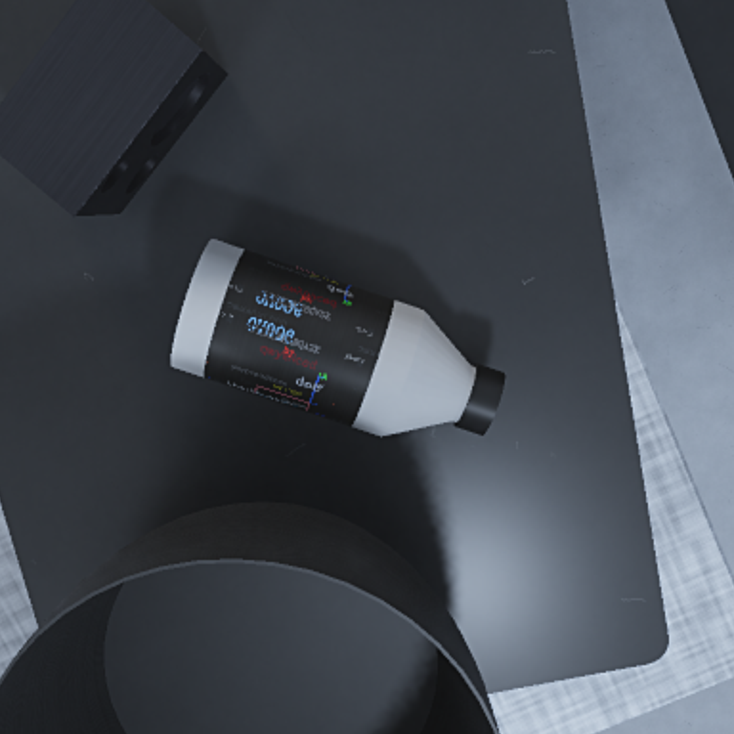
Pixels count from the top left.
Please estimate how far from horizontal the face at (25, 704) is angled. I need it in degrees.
85

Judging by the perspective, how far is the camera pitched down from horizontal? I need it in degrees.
81

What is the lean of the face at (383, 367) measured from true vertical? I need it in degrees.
83

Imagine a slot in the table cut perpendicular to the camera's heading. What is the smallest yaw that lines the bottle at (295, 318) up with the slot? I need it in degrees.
19

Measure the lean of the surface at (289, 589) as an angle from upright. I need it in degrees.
90

